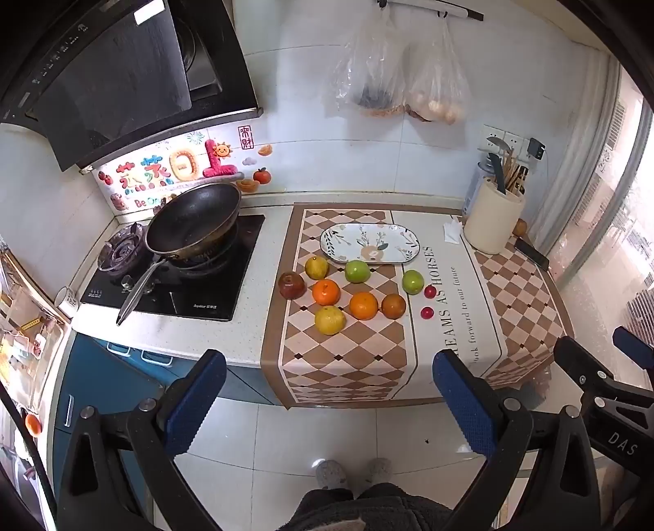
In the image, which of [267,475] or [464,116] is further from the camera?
[267,475]

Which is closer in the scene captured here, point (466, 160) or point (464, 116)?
point (464, 116)

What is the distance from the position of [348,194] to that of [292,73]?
442 mm

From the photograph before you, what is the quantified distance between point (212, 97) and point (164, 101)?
13.8cm

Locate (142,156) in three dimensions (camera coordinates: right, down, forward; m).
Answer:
(-0.690, -0.446, 0.655)

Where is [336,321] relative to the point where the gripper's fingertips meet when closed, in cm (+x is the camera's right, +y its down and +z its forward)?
(1.6, 5.6, 37.5)

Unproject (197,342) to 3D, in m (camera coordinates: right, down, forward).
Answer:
(-0.313, 0.157, 0.524)

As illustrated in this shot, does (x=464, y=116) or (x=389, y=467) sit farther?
(x=389, y=467)

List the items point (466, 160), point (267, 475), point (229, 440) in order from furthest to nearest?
point (229, 440)
point (267, 475)
point (466, 160)

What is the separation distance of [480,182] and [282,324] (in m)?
0.72

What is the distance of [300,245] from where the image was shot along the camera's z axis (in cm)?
71.4

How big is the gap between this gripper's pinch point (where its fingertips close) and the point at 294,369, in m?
0.41

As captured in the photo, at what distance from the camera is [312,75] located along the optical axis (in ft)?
1.67

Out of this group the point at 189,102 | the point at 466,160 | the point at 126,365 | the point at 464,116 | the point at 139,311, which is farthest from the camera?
the point at 126,365

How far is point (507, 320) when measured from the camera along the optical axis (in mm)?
530

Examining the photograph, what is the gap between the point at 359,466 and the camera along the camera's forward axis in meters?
0.92

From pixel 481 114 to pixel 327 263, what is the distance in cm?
66.3

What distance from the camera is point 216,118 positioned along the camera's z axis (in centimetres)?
51.4

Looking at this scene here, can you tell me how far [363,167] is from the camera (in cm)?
73.9

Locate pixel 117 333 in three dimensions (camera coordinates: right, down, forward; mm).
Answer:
(-624, 168, 529)

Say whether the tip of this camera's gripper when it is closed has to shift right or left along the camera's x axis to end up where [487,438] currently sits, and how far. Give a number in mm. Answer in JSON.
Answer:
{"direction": "right", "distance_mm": 54}

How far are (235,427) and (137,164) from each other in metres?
1.27

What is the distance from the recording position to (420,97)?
48.0 cm

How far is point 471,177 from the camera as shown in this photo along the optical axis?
2.367ft

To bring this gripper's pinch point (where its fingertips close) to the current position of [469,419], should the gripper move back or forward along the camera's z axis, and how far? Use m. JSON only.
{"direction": "back", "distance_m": 0.056}

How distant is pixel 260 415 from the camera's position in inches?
42.99

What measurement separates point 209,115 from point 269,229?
40.1 cm
